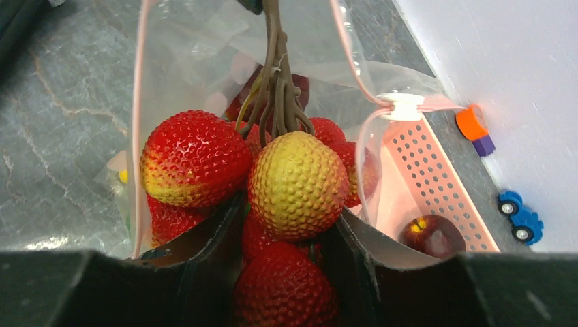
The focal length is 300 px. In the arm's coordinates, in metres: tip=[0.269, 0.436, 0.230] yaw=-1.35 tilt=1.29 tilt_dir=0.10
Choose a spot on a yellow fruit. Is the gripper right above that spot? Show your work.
Yellow fruit: pixel (298, 175)
Where the gripper would land: (284, 197)
Offset right in the picture ≈ -0.013 m, ignoring height (the point only appears right of the landing spot because of the viewpoint)
Offset up in the picture ≈ -0.005 m, ignoring height (the point only appears above the landing spot because of the viewpoint)
Picture right, in the arm's axes = (cos(yaw), sin(yaw)) = (cos(-1.35), sin(-1.35)) = (0.219, -0.976)
Picture up, in the arm's axes = (-sin(yaw), cos(yaw)) = (0.976, 0.219)
Move = offset right * picture right + offset up * picture up = -0.013 * (0.219, -0.976) + (-0.005) * (0.976, 0.219) = (-0.008, 0.012) m
New position = tip + move = (0.269, 0.436) + (-0.008, 0.012) = (0.261, 0.448) m
Distance to move = sqrt((-0.008)^2 + 0.012^2) = 0.014 m
Lined up (within 0.02 m)? 0.014 < 0.02, so yes
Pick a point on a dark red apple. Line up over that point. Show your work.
Dark red apple: pixel (432, 236)
Where the gripper would land: (284, 197)
Offset right in the picture ≈ 0.258 m
Offset up in the picture ≈ 0.011 m, ignoring height (the point only appears below the landing spot because of the viewpoint)
Picture right, in the arm's axes = (cos(yaw), sin(yaw)) = (cos(-1.35), sin(-1.35)) = (0.219, -0.976)
Picture up, in the arm's axes = (-sin(yaw), cos(yaw)) = (0.976, 0.219)
Move = offset right * picture right + offset up * picture up = 0.258 * (0.219, -0.976) + 0.011 * (0.976, 0.219) = (0.067, -0.249) m
New position = tip + move = (0.269, 0.436) + (0.067, -0.249) = (0.336, 0.187) m
Distance to move = sqrt(0.067^2 + (-0.249)^2) = 0.258 m
Lined up before moving (within 0.02 m)? 0.258 >= 0.02, so no
